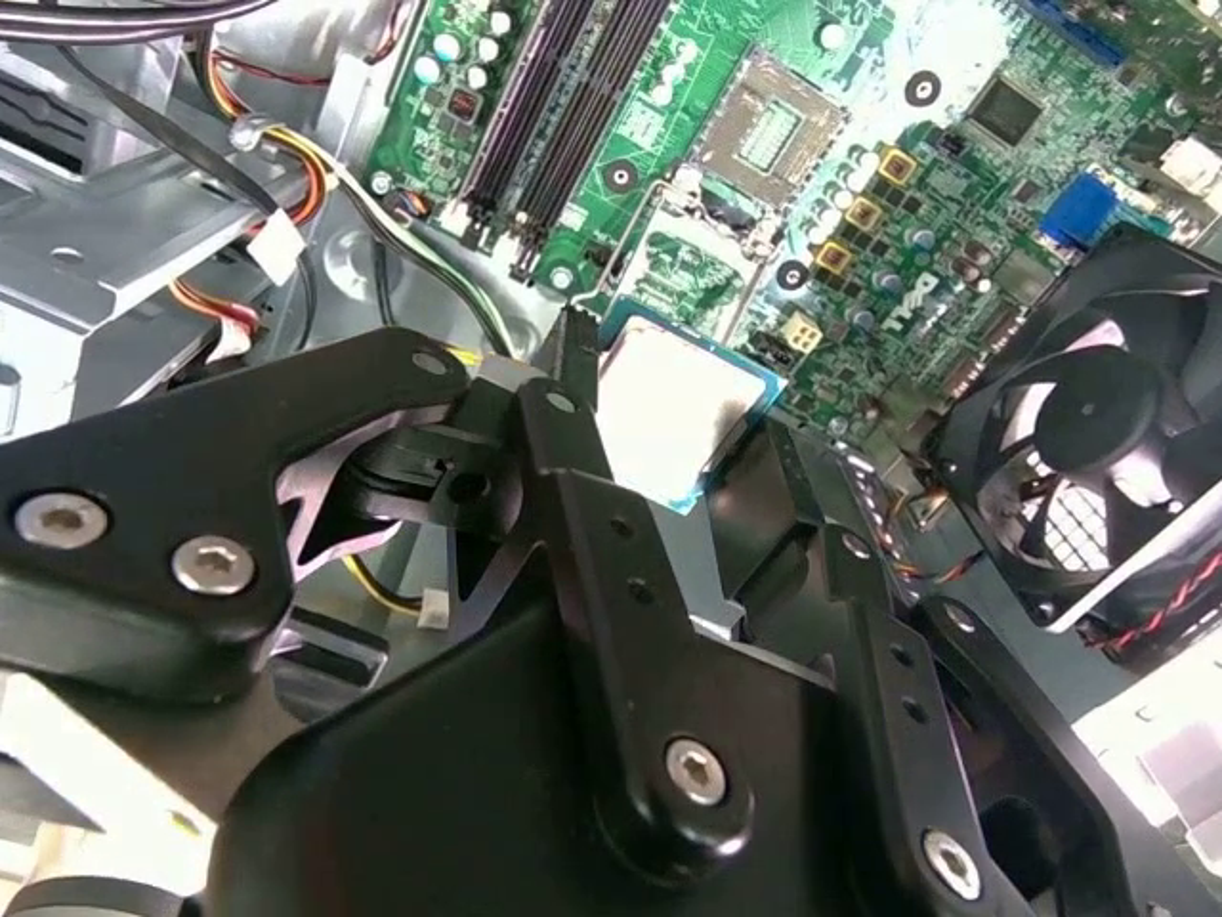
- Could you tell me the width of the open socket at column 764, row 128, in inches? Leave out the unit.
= 1.5
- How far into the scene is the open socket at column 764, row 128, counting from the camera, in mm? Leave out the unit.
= 258
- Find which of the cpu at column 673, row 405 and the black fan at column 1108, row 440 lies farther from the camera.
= black fan
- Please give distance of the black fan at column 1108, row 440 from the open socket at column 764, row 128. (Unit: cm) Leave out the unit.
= 14.6
